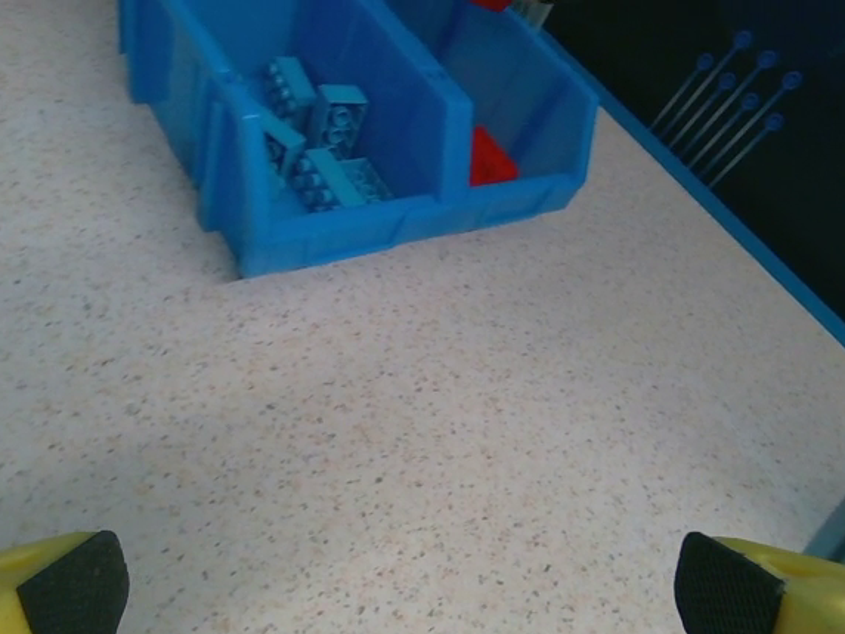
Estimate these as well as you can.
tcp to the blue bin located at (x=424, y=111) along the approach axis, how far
35.1 cm or so.
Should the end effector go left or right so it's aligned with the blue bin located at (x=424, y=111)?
For the blue bin located at (x=424, y=111), it's right.
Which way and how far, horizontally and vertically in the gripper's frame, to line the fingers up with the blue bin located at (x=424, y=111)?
The gripper should go 1.4 cm right and 4.3 cm up.
